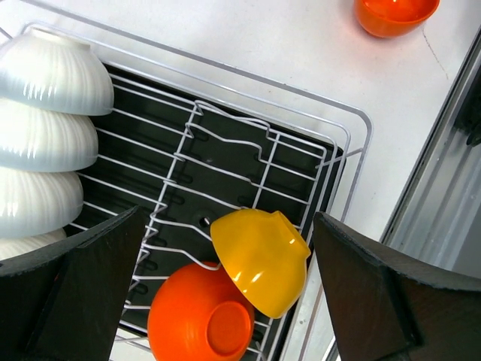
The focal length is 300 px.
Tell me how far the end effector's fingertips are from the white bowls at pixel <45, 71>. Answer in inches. 9.6in
